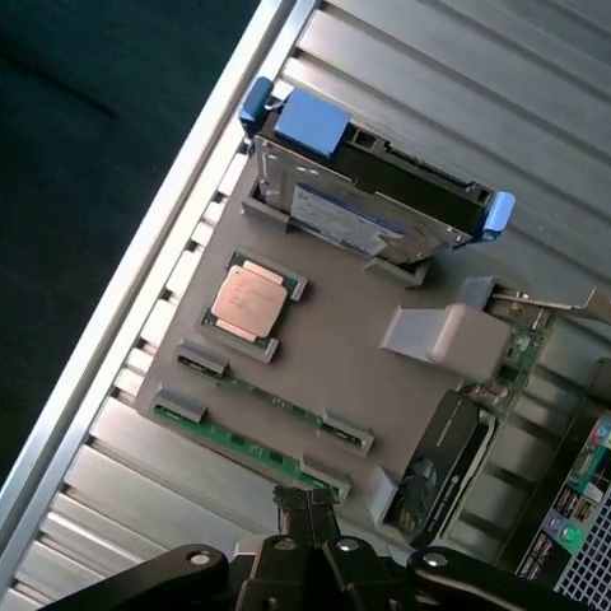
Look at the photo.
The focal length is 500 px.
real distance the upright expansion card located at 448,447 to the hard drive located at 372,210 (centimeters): 15
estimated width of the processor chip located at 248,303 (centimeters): 4
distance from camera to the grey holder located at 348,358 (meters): 0.35
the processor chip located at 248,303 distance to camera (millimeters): 340
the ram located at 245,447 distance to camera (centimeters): 34
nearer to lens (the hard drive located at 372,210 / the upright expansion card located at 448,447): hard drive
